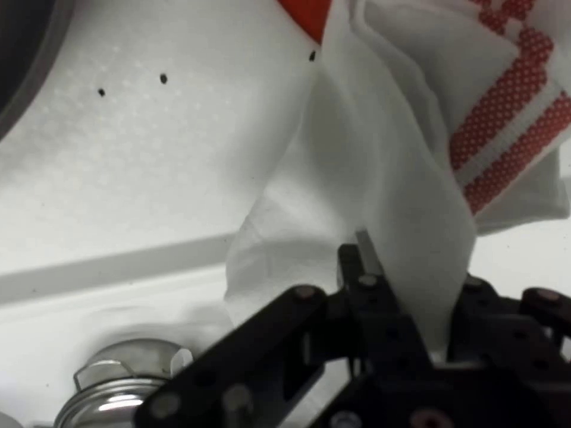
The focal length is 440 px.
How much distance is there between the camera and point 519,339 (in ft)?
0.31

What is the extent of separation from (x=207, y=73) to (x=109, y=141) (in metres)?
0.07

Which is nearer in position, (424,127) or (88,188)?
(424,127)

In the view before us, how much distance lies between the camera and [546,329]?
4.42 inches

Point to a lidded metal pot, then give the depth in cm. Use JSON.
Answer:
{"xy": [115, 392], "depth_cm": 31.4}

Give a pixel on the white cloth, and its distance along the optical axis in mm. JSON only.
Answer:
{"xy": [388, 149], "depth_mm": 139}

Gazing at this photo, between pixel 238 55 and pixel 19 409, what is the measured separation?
1.032 ft

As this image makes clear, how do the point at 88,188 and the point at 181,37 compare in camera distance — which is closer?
the point at 181,37

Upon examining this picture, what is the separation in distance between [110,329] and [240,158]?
162mm

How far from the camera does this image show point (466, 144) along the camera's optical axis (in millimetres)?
148

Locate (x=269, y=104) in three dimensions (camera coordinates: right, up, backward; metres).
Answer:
(-0.009, 0.062, -0.247)

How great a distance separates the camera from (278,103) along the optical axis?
0.811 feet

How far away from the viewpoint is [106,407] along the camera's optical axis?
0.32 meters

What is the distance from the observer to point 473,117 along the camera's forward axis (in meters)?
0.15

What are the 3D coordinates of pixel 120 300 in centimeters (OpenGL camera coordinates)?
(-10.9, -5.7, -29.7)

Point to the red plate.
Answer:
(308, 15)

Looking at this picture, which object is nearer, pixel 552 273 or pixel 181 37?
pixel 181 37

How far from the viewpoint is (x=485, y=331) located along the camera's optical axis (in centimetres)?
10.0

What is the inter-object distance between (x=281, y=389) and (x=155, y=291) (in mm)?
211

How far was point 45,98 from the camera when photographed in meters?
0.23
